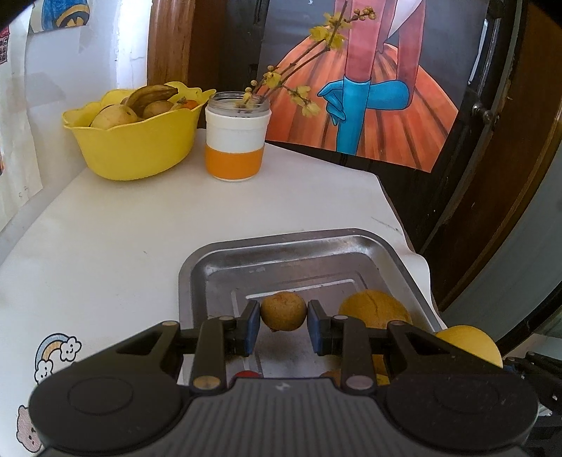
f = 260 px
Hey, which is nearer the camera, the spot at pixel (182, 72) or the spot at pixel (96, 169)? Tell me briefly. the spot at pixel (96, 169)
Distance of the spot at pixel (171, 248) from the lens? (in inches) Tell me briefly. 9.3 in from the camera.
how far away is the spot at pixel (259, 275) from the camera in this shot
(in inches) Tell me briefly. Estimated at 9.0 in.
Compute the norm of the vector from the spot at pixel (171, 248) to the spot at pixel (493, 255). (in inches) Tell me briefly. Close to 31.4 in.
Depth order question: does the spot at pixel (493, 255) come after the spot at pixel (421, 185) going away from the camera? no
